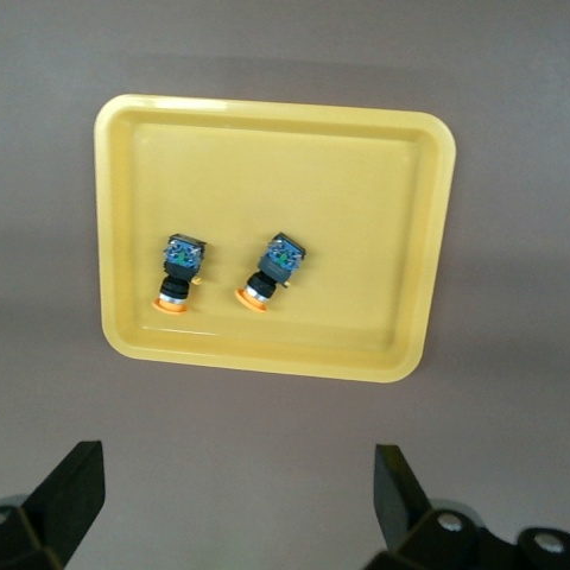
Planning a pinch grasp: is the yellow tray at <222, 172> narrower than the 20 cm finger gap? No.
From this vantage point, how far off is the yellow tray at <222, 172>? 45.8 cm.
